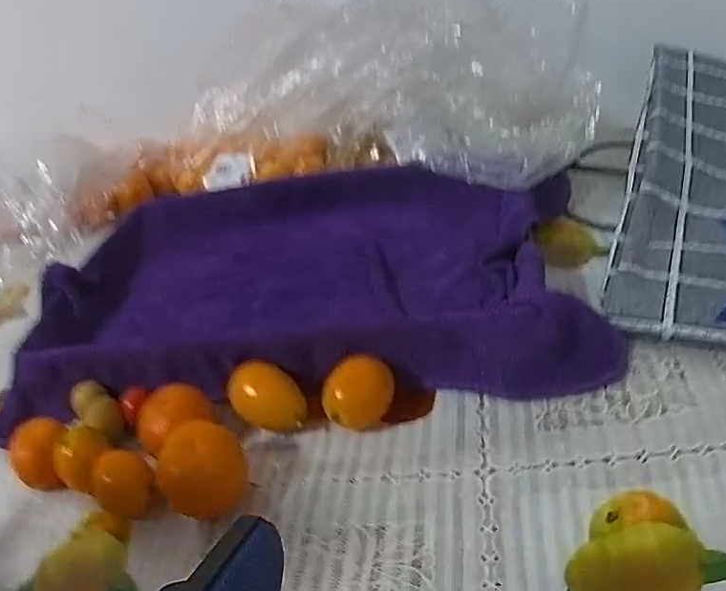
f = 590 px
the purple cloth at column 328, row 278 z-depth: 388 millimetres.
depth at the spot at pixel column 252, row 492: 259 millimetres.
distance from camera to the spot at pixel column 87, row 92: 639 millimetres.
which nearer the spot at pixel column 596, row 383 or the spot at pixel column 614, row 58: The spot at pixel column 596, row 383.
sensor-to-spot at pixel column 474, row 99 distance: 452 millimetres.
